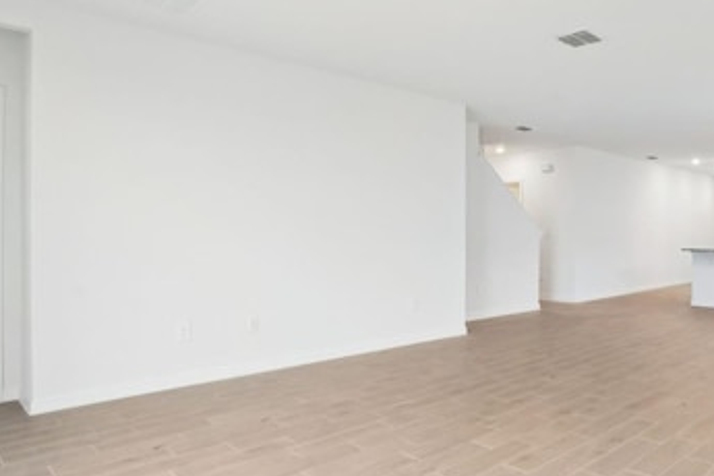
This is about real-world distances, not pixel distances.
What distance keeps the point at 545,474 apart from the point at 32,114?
12.9 feet

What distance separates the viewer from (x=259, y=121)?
491 cm

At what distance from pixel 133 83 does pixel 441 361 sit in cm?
341

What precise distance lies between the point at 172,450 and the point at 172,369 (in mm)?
1338

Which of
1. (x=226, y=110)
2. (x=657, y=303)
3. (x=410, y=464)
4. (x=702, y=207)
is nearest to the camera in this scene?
(x=410, y=464)

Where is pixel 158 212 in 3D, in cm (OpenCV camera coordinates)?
(-144, -19, 449)

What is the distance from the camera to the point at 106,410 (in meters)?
4.08

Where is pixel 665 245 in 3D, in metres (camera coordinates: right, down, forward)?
(6.73, 0.16, 10.80)

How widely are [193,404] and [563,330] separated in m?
4.38

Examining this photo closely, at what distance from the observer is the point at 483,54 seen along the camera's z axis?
14.8ft

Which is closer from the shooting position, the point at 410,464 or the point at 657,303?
the point at 410,464

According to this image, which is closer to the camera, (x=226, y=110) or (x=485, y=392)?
(x=485, y=392)

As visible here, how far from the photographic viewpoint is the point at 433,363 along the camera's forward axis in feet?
16.5

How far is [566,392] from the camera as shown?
390 centimetres

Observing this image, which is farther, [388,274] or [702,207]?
[702,207]

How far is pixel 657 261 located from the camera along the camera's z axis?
10.6 meters

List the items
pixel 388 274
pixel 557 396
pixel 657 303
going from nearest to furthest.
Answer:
1. pixel 557 396
2. pixel 388 274
3. pixel 657 303

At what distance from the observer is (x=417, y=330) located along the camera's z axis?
6.00m

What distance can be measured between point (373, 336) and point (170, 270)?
2.07m

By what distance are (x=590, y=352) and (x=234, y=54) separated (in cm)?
428

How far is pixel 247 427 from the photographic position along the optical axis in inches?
141

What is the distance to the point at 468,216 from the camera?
7.34 m

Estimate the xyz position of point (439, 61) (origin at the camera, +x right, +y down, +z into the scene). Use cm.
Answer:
(77, -156, 477)
